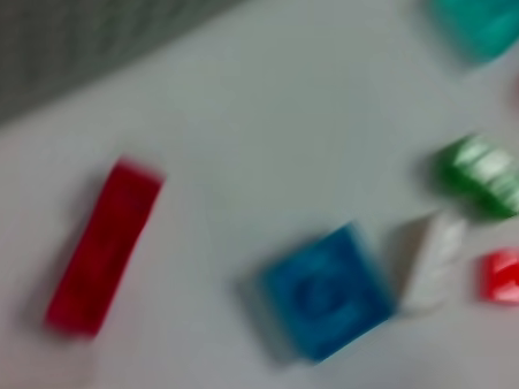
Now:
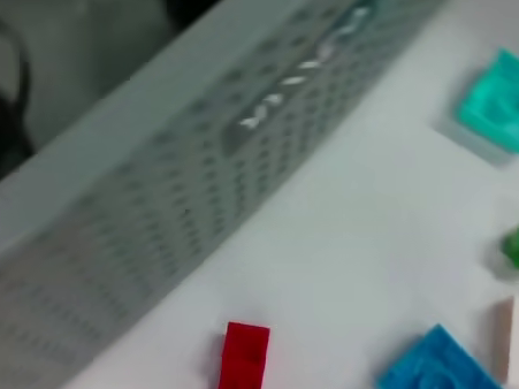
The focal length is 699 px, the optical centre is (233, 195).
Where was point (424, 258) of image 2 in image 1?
[348, 152]
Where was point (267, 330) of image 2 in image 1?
[161, 180]
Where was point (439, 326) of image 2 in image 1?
[346, 227]
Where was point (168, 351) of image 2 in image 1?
[29, 181]
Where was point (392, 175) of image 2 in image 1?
[338, 53]
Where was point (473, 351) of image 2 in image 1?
[374, 266]
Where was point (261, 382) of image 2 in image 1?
[136, 241]
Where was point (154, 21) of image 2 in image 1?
out of view
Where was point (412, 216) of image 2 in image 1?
[347, 104]
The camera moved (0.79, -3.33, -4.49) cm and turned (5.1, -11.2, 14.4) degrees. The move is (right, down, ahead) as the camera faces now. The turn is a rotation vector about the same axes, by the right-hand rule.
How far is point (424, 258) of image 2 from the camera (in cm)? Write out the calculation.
In image 1: (348, 152)
Lens distortion: small
Without the rotation = (348, 152) rotated by (-5.1, 11.2, -14.4) degrees = (485, 167)
Shift in y = 167 − 258 = -91 px
Pixels from centre = 167 − 195 = -28 px
Depth = (focal length × move down − pixels from centre × move ahead) ÷ shift = (699 × (-3.33) − (-28) × (-4.49)) ÷ (-91) = (-2327.67 − 125.72) ÷ (-91) = -2453.39 ÷ (-91) = 27.0 cm
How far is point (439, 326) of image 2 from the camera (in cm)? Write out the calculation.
In image 1: (346, 227)
Lens distortion: small
Without the rotation = (346, 227) rotated by (-5.1, 11.2, -14.4) degrees = (505, 244)
Shift in y = 244 − 326 = -82 px
Pixels from centre = 244 − 195 = 49 px
Depth = (focal length × move down − pixels from centre × move ahead) ÷ shift = (699 × (-3.33) − 49 × (-4.49)) ÷ (-82) = (-2327.67 − (-220.01)) ÷ (-82) = -2107.66 ÷ (-82) = 25.7 cm
